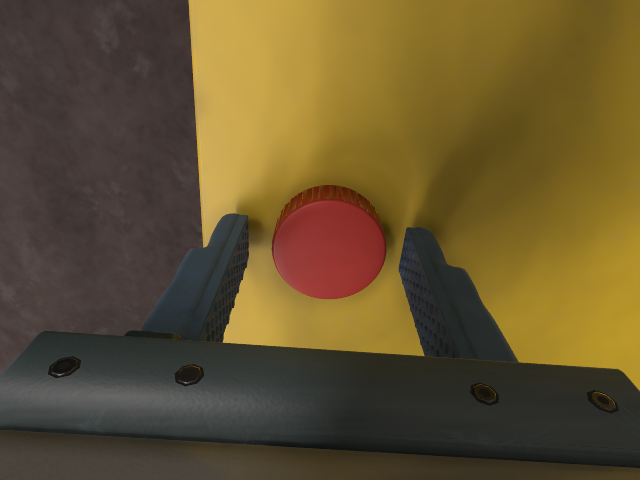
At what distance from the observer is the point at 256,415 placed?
0.206 ft

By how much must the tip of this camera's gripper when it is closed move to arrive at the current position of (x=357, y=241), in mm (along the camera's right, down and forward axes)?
(12, -1, -11)

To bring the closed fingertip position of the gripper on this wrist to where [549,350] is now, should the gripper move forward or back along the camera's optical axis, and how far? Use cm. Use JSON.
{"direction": "forward", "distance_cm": 3.4}

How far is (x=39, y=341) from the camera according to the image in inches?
2.87

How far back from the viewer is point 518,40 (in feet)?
0.445

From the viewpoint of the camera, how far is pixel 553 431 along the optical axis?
6.4 cm

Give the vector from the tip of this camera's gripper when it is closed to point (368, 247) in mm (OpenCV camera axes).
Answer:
(16, 2, -10)

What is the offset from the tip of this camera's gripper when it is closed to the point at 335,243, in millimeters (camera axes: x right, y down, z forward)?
(3, 0, -11)

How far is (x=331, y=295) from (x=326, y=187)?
43 mm

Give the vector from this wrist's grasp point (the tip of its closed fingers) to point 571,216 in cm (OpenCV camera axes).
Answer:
(9.9, -1.1, 0.1)

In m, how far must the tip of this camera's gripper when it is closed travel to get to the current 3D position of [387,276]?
0.034

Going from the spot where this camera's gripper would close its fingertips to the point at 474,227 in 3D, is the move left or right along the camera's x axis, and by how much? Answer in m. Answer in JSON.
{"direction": "right", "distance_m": 0.061}

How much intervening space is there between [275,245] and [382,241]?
0.132 ft

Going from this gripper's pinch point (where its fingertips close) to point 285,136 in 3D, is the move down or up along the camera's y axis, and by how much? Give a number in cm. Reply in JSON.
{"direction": "up", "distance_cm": 3.9}

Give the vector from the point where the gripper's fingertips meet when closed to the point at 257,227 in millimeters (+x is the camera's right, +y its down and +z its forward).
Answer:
(-28, -6, 4)

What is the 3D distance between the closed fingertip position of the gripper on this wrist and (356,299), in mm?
36

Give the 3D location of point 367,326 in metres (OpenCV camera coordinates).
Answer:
(0.022, 0.041, 0.192)

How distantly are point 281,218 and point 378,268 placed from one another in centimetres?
4.2

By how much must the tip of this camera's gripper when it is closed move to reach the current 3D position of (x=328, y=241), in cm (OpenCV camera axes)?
(0.1, -0.1, -1.1)

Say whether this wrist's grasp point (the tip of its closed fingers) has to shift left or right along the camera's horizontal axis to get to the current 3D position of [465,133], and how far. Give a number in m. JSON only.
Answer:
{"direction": "right", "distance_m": 0.051}
